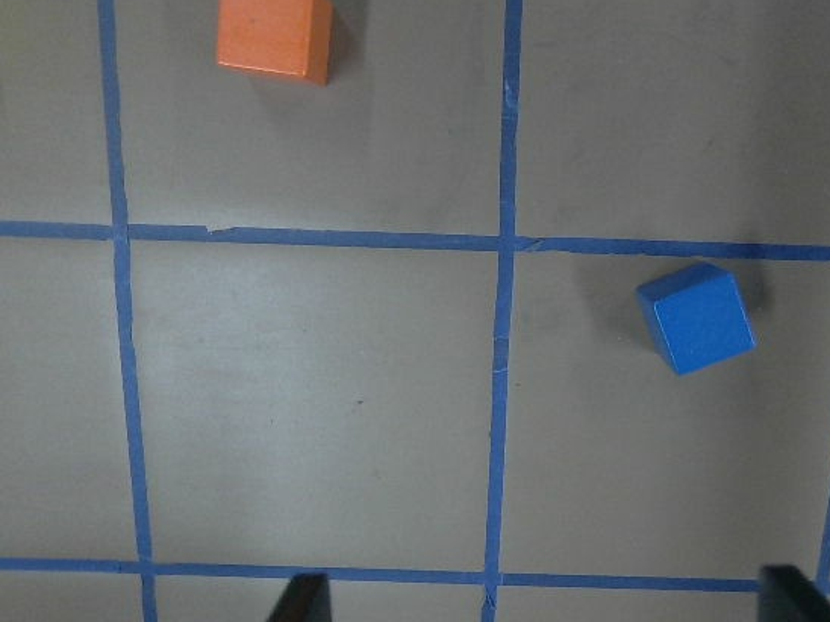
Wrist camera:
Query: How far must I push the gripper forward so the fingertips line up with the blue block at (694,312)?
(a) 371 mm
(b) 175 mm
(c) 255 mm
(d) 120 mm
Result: (c) 255 mm
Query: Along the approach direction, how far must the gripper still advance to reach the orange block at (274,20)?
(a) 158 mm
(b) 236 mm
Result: (b) 236 mm
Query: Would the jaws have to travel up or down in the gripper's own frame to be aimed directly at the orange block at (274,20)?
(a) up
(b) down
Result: (a) up
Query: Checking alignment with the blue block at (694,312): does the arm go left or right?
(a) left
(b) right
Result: (b) right
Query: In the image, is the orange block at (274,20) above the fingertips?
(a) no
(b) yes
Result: (b) yes
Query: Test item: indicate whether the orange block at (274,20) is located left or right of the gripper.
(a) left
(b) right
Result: (a) left
